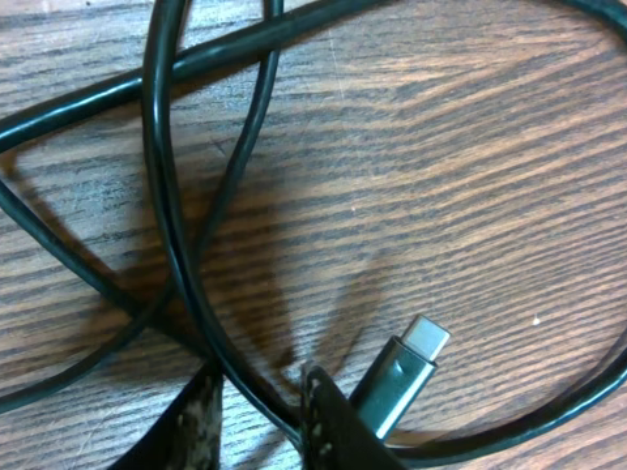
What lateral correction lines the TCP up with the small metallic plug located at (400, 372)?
Right by 2.8 cm.
